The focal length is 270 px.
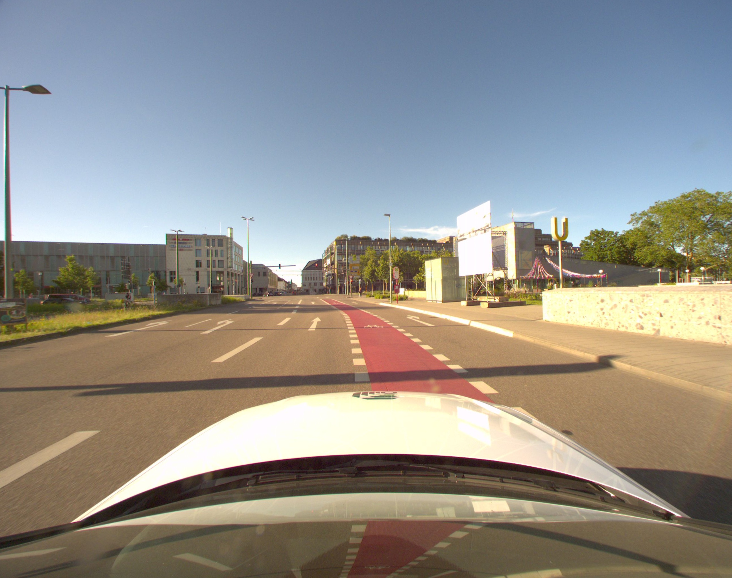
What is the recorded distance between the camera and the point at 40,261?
78662 millimetres

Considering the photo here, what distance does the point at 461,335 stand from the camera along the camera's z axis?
8776 mm

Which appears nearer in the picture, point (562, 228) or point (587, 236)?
point (562, 228)

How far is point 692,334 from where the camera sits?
715 centimetres

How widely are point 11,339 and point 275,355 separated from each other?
25.9ft

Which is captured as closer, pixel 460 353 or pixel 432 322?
pixel 460 353

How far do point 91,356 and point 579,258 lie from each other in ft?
228

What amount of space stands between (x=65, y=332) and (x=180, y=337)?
4012mm

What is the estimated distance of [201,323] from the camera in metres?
12.5

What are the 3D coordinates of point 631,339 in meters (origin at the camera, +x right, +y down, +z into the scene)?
(6.74, 1.33, 7.08)

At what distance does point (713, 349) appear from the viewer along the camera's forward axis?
590 centimetres

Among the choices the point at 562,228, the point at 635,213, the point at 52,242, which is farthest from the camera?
the point at 52,242

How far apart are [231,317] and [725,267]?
330 feet

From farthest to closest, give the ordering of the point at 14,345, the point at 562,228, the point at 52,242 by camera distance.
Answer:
the point at 52,242 → the point at 562,228 → the point at 14,345

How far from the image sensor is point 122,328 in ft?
34.7

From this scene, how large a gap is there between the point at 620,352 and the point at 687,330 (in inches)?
138

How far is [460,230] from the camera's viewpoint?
21.4 metres

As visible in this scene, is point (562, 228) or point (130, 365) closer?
point (130, 365)

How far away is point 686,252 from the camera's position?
231 feet

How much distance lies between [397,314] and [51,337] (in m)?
14.0

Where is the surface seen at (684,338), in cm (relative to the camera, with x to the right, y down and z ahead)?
(828, 132, 724)

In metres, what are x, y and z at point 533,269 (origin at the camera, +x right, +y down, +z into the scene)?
(31.27, -3.48, 52.80)

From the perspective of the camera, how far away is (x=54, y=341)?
7.99 m
